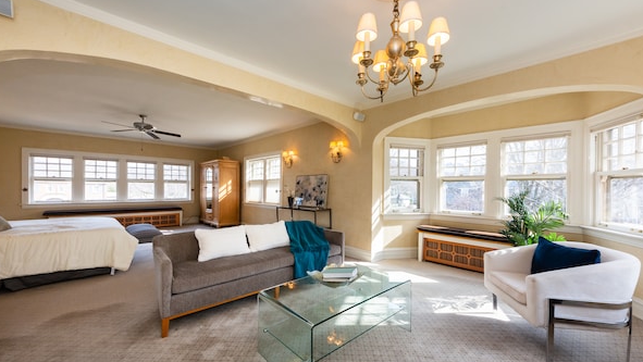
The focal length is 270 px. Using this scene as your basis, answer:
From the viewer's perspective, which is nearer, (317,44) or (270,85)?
(317,44)

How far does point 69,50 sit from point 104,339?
2.33 m

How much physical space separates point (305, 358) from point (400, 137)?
384 centimetres

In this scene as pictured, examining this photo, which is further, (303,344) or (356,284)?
(356,284)

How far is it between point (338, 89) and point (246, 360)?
134 inches

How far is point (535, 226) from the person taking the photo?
10.9 ft

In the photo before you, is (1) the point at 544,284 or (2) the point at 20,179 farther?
(2) the point at 20,179

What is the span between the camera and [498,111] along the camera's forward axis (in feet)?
13.8

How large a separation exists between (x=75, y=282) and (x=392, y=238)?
4.63 metres

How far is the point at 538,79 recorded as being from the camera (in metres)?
2.89

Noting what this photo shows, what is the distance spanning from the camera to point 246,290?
2.73m

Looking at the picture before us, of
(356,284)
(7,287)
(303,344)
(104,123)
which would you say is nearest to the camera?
(303,344)

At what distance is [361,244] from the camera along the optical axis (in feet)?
15.2

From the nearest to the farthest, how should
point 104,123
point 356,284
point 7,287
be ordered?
point 356,284 → point 7,287 → point 104,123

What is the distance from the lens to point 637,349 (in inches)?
84.9

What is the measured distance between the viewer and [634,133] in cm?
293

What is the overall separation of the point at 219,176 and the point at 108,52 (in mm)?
5429

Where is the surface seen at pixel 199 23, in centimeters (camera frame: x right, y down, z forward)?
(-106, -137, 233)

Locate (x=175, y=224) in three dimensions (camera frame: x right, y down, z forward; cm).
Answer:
(-436, 131, 793)

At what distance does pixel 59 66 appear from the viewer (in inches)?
122

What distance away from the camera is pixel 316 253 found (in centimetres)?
337

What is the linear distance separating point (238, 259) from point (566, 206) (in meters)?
4.31

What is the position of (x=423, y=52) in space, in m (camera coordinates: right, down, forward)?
(0.73, -0.91, 1.93)
